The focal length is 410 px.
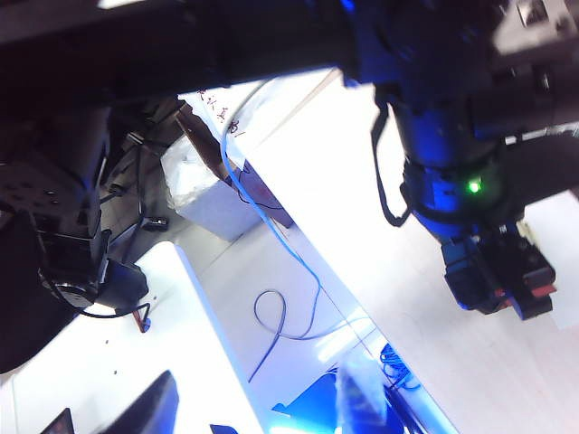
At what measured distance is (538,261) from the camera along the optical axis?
0.246 m

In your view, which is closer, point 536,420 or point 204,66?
point 204,66

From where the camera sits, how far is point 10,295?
136.6 cm

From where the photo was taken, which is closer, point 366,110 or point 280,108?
point 366,110

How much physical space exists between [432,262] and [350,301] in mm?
841

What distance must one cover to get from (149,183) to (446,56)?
1860mm

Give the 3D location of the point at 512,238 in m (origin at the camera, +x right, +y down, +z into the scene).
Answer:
(0.137, 0.014, 0.260)

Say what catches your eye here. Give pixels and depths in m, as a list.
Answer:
- cube (544, 290): 0.237 m

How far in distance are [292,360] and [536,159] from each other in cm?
109.2

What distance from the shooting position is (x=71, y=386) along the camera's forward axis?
1.853 feet

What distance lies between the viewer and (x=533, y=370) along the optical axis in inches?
12.98

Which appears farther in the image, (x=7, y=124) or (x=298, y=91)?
(x=298, y=91)

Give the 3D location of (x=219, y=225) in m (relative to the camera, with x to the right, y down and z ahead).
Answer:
(-0.267, 0.035, 1.455)

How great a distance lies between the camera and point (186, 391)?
0.479m

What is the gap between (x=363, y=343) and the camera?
3.792ft

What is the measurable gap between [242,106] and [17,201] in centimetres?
40.6

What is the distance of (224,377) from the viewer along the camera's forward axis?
1.521ft

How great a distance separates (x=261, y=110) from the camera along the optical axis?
1.989 feet
